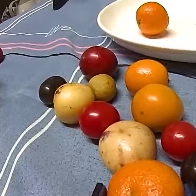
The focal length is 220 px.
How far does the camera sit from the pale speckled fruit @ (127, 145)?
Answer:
0.13 m
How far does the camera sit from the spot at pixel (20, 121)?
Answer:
0.21 m
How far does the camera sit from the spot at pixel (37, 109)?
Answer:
0.22 m
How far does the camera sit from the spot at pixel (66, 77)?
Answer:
0.25 m
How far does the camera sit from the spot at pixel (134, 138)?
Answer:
0.13 m
